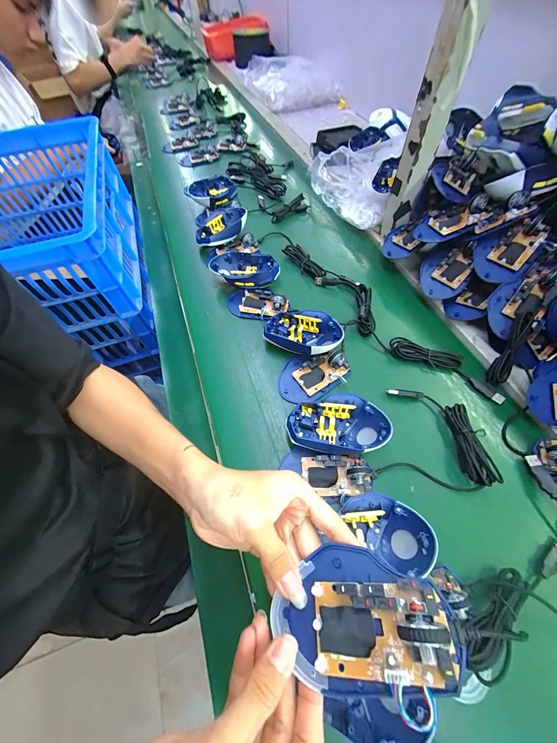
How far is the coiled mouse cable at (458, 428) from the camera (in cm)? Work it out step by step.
Endpoints: (386, 390), (503, 482)
True size ~ 18.5 cm
Apparent size = sqrt((503 - 386)**2 + (482 - 390)**2) = 149 px
Focal length ~ 270 px
Distance = focal length * true size / apparent size = 270 * 18.5 / 149 = 33.5 cm
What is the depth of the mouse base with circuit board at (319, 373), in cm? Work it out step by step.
Endpoints: (278, 382), (350, 371)
True size ~ 10.5 cm
Apparent size = sqrt((350 - 278)**2 + (382 - 371)**2) = 73 px
Distance = focal length * true size / apparent size = 270 * 10.5 / 73 = 38.8 cm
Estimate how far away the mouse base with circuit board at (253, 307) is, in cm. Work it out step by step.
Endpoints: (226, 306), (289, 304)
True size ~ 10.7 cm
Apparent size = sqrt((289 - 226)**2 + (306 - 304)**2) = 63 px
Distance = focal length * true size / apparent size = 270 * 10.7 / 63 = 45.9 cm
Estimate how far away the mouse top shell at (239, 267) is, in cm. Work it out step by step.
Endpoints: (208, 268), (279, 271)
True size ~ 13.0 cm
Apparent size = sqrt((279 - 208)**2 + (271 - 268)**2) = 71 px
Distance = focal length * true size / apparent size = 270 * 13.0 / 71 = 49.4 cm
